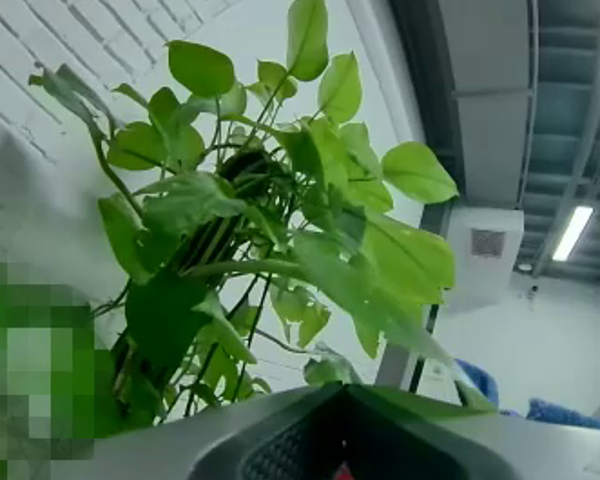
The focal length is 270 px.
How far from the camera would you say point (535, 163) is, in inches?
The depth is 81.7 in.
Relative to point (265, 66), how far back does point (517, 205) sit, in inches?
Roughly 69.3 in farther from the camera.
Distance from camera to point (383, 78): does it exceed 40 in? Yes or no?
Yes
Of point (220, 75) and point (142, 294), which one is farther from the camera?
Looks like point (220, 75).
